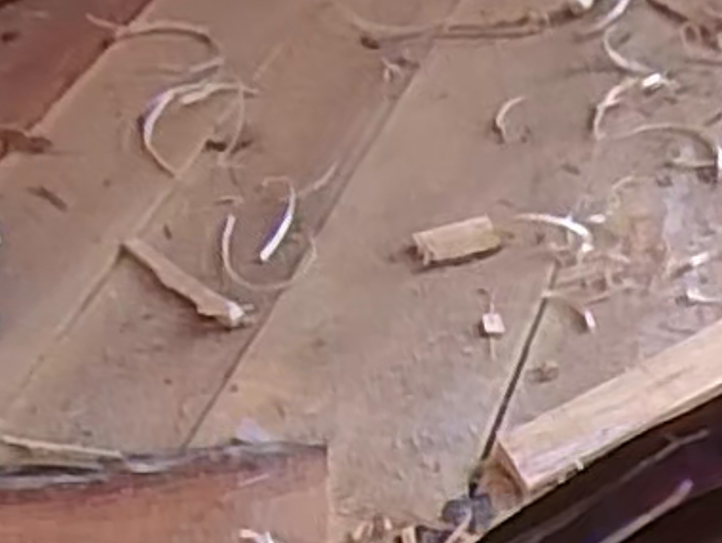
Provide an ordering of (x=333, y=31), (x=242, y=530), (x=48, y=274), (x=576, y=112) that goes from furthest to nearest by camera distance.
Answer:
1. (x=333, y=31)
2. (x=576, y=112)
3. (x=48, y=274)
4. (x=242, y=530)

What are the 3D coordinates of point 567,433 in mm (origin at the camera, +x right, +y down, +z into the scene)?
(87, 68, 500)

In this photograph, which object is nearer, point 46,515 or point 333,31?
point 46,515

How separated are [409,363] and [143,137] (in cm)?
22.0

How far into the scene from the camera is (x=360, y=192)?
2.127ft

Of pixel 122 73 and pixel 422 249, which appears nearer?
pixel 422 249

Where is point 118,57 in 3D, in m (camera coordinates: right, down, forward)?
(-0.141, -0.124, 0.747)

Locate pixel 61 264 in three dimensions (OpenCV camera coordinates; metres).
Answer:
(-0.148, -0.002, 0.619)

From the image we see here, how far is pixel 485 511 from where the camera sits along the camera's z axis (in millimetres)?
484

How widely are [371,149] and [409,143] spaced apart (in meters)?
0.022

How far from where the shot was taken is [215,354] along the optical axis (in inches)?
22.43

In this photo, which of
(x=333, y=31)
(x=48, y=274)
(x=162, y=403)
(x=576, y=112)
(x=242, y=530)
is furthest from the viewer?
(x=333, y=31)

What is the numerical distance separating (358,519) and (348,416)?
0.056m

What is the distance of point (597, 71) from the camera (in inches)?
28.23

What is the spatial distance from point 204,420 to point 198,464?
47 mm

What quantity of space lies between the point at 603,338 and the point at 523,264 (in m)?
0.062

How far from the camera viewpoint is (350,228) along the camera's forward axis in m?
0.631

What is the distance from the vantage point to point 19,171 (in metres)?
0.667

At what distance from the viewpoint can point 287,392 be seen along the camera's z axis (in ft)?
1.788

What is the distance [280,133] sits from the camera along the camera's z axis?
0.702m

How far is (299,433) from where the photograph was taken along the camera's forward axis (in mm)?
524

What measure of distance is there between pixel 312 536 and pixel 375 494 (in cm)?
4.3

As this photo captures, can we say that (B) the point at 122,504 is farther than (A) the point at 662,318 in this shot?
No
